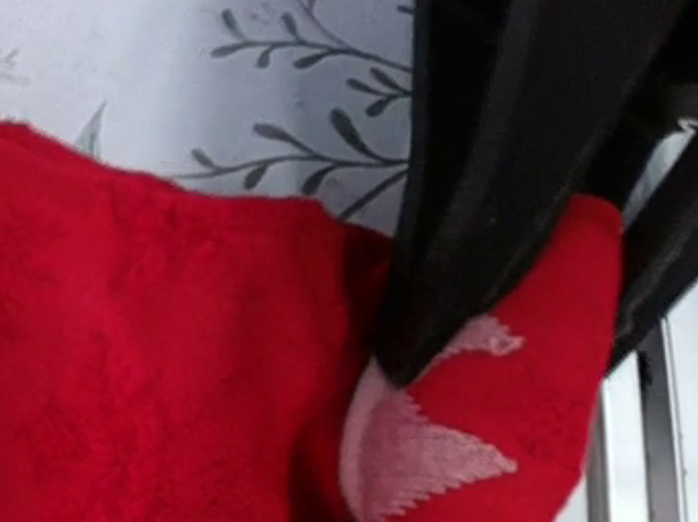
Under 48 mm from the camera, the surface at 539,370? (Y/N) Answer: N
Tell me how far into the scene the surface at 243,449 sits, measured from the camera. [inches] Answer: 3.8 in
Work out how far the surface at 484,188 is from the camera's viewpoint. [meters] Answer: 0.079 m
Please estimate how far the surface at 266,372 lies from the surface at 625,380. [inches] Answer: 2.9 in
